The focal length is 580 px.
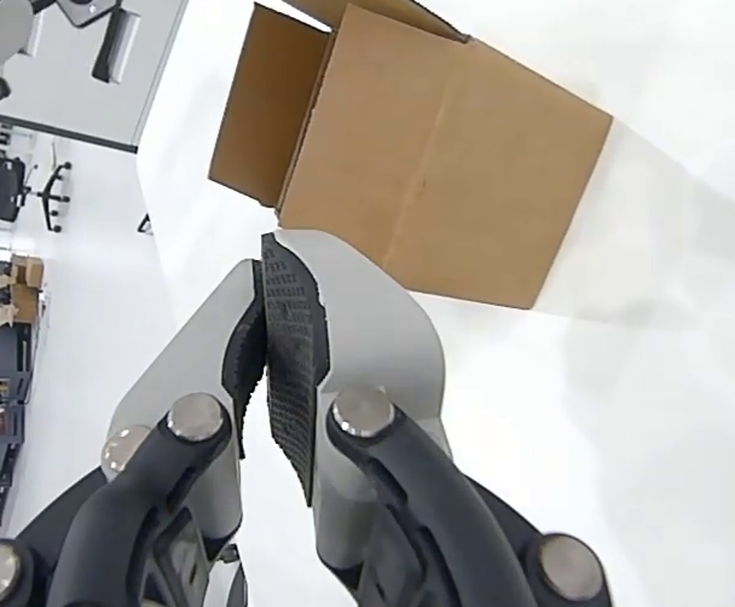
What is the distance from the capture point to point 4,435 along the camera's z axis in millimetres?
3812

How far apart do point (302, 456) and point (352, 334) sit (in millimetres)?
27

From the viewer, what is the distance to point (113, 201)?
116.33 inches

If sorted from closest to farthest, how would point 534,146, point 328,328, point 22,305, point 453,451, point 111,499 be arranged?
point 111,499, point 328,328, point 534,146, point 453,451, point 22,305

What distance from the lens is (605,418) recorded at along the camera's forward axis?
211 millimetres

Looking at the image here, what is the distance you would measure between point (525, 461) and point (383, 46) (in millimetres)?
163

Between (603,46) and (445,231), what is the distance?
0.343ft

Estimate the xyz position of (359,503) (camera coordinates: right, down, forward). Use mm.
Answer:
(-2, 28, 84)

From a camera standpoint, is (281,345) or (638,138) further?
(638,138)

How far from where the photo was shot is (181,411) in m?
0.086

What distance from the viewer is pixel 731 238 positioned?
18.2cm

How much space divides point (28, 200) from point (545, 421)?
15.048 ft

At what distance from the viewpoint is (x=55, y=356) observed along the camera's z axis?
11.633 ft

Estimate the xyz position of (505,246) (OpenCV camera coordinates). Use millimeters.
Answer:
(48, -21, 210)

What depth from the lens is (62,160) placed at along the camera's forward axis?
13.045ft

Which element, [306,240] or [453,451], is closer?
[306,240]

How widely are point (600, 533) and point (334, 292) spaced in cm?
16.1

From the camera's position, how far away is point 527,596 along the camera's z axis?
6.7 cm

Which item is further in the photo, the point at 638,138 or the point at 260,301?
the point at 638,138

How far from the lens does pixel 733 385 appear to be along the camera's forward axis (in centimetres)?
17.9

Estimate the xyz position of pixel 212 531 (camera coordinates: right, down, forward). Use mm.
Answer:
(-24, 35, 88)

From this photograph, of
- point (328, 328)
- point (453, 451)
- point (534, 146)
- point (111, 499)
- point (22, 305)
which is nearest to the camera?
point (111, 499)

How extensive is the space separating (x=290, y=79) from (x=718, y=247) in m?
0.160
